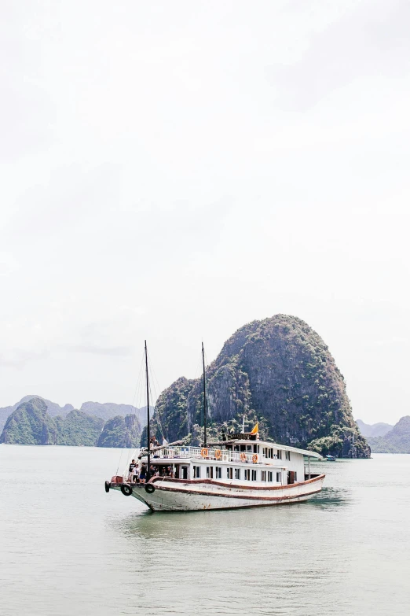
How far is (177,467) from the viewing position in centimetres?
4184

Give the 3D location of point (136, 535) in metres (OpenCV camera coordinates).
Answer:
(-3.46, 11.43, 32.88)

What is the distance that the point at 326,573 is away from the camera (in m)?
25.1

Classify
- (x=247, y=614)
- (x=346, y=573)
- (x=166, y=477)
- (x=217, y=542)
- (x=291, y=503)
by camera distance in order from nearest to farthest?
(x=247, y=614)
(x=346, y=573)
(x=217, y=542)
(x=166, y=477)
(x=291, y=503)

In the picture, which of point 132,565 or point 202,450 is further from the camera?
point 202,450

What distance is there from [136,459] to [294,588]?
26.6 m

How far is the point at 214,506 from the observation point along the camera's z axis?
135 ft

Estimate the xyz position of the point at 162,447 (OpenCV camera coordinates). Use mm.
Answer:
(-2809, 9294, 43656)

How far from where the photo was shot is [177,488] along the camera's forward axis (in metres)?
39.5

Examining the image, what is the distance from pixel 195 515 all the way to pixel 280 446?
38.3ft

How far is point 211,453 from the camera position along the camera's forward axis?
4456 centimetres

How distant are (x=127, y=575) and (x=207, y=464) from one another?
1881 centimetres

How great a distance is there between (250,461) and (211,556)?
730 inches

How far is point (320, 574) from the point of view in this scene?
2489 centimetres

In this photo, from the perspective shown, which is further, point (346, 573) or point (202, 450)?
point (202, 450)

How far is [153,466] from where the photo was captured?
1649 inches

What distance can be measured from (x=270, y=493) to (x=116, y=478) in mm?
11591

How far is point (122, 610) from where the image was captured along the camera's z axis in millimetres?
19859

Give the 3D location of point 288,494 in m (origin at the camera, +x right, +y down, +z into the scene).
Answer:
(6.04, 13.44, 47.16)

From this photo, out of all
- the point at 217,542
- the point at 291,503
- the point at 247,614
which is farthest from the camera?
the point at 291,503

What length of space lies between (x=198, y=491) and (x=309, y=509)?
9.90 m

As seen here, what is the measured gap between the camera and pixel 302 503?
4909cm
